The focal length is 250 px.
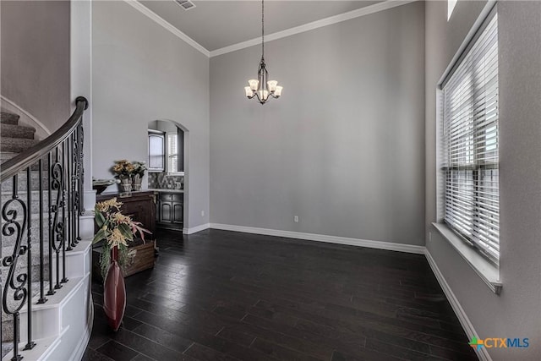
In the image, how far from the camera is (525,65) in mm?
1325

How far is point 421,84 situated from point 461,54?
1828 mm

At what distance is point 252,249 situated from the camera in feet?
14.1

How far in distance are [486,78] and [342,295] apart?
240 centimetres

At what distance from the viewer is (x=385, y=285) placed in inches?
117

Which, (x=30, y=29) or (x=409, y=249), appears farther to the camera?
(x=409, y=249)

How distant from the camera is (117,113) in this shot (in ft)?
13.1

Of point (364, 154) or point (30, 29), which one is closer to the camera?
point (30, 29)

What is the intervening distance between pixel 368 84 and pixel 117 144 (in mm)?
4407

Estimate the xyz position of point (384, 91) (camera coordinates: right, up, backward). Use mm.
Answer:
(1972, 1540, -4281)

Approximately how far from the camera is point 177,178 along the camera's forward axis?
636 cm

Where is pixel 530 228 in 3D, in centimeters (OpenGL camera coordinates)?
(134, -25, -127)

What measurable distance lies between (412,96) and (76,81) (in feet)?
15.0

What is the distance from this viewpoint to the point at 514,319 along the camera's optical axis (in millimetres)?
1398

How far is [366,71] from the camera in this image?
4418mm

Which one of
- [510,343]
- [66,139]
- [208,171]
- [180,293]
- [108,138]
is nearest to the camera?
[510,343]

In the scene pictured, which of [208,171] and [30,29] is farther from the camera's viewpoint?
[208,171]

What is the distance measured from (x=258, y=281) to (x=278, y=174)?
2532 mm

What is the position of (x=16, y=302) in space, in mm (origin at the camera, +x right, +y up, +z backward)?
(-1577, -756, -1532)

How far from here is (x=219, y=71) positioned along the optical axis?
582 centimetres

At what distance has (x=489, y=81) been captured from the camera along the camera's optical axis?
6.24ft

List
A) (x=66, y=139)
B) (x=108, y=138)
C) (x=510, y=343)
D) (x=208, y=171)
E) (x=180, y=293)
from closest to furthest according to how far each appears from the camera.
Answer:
(x=510, y=343), (x=66, y=139), (x=180, y=293), (x=108, y=138), (x=208, y=171)

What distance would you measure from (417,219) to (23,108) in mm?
5779
